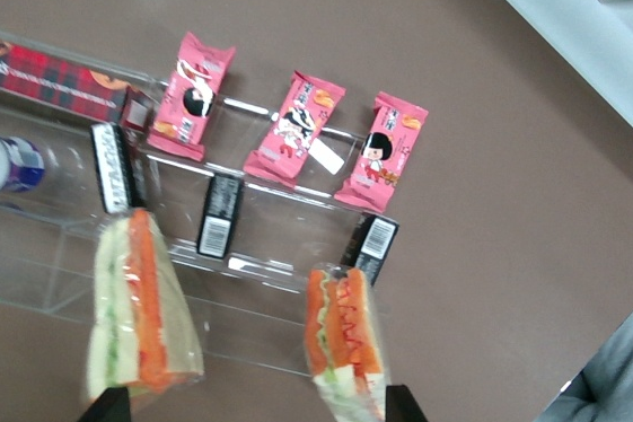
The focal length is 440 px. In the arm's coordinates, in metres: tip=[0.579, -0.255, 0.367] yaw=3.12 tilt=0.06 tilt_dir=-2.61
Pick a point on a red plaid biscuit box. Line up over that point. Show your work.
Red plaid biscuit box: at (25, 67)
Going straight down, the gripper lands at: (266, 257)
Gap right in the image ≈ -0.206 m
Gap up in the image ≈ 0.188 m
Image right, in the arm's axes = (cos(yaw), sin(yaw)) = (cos(3.12), sin(3.12)) = (-1.000, 0.022)
Image up, in the arm's axes = (-sin(yaw), cos(yaw)) = (-0.022, -1.000)
Move = gap right * image right + gap up * image up = -0.206 * (-1.000, 0.022) + 0.188 * (-0.022, -1.000) = (0.202, -0.193) m
Target = tip + move = (0.579, -0.255) + (0.202, -0.193) = (0.781, -0.448) m
Distance to move = sqrt(0.202^2 + (-0.193)^2) = 0.279 m
Already lined up (within 0.02 m)? 0.279 >= 0.02, so no
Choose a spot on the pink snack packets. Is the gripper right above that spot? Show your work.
Pink snack packets: at (291, 129)
Going straight down, the gripper lands at: (266, 257)
Gap right in the image ≈ 0.029 m
Gap up in the image ≈ 0.139 m
Image right, in the arm's axes = (cos(yaw), sin(yaw)) = (cos(3.12), sin(3.12)) = (-1.000, 0.022)
Image up, in the arm's axes = (-sin(yaw), cos(yaw)) = (-0.022, -1.000)
Move = gap right * image right + gap up * image up = 0.029 * (-1.000, 0.022) + 0.139 * (-0.022, -1.000) = (-0.032, -0.138) m
Target = tip + move = (0.579, -0.255) + (-0.032, -0.138) = (0.547, -0.393) m
Distance to move = sqrt((-0.032)^2 + (-0.138)^2) = 0.142 m
Lined up (within 0.02 m)? 0.142 >= 0.02, so no
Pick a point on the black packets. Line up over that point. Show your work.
Black packets: at (219, 214)
Going straight down, the gripper lands at: (266, 257)
Gap right in the image ≈ -0.038 m
Gap up in the image ≈ 0.055 m
Image right, in the arm's axes = (cos(yaw), sin(yaw)) = (cos(3.12), sin(3.12)) = (-1.000, 0.022)
Image up, in the arm's axes = (-sin(yaw), cos(yaw)) = (-0.022, -1.000)
Move = gap right * image right + gap up * image up = -0.038 * (-1.000, 0.022) + 0.055 * (-0.022, -1.000) = (0.037, -0.056) m
Target = tip + move = (0.579, -0.255) + (0.037, -0.056) = (0.616, -0.311) m
Distance to move = sqrt(0.037^2 + (-0.056)^2) = 0.067 m
Already lined up (within 0.02 m)? 0.067 >= 0.02, so no
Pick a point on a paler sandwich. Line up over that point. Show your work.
Paler sandwich: at (138, 308)
Going straight down, the gripper lands at: (266, 257)
Gap right in the image ≈ -0.088 m
Gap up in the image ≈ -0.006 m
Image right, in the arm's axes = (cos(yaw), sin(yaw)) = (cos(3.12), sin(3.12)) = (-1.000, 0.022)
Image up, in the arm's axes = (-sin(yaw), cos(yaw)) = (-0.022, -1.000)
Move = gap right * image right + gap up * image up = -0.088 * (-1.000, 0.022) + (-0.006) * (-0.022, -1.000) = (0.088, 0.004) m
Target = tip + move = (0.579, -0.255) + (0.088, 0.004) = (0.667, -0.251) m
Distance to move = sqrt(0.088^2 + 0.004^2) = 0.088 m
Already lined up (within 0.02 m)? 0.088 >= 0.02, so no
